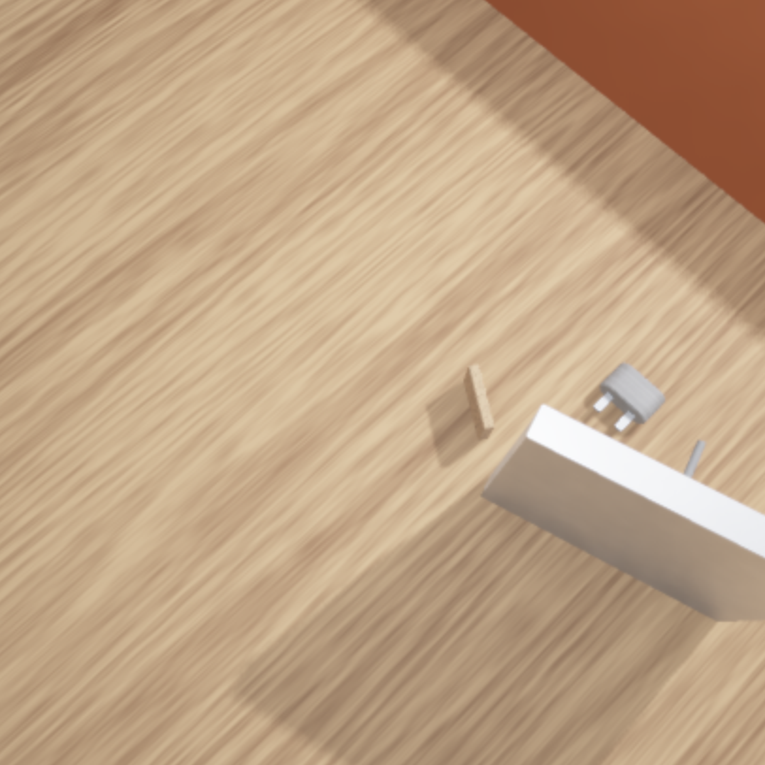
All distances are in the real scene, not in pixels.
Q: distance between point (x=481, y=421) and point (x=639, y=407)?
roughly 0.128 meters
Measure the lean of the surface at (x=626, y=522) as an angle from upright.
roughly 0°
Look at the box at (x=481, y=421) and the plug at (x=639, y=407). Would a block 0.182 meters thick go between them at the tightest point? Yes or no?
no
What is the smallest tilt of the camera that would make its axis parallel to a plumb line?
roughly 19°
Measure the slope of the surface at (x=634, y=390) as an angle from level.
roughly 1°
